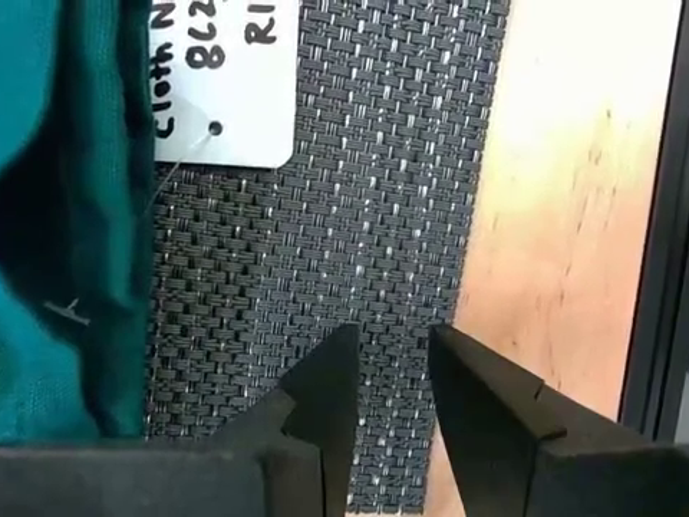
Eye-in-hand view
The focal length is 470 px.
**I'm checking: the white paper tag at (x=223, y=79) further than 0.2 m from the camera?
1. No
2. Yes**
1

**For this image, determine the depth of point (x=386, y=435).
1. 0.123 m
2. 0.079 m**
1

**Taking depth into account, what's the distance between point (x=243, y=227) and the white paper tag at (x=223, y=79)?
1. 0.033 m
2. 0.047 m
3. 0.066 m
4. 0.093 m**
1

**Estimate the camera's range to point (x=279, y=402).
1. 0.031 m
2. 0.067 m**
2

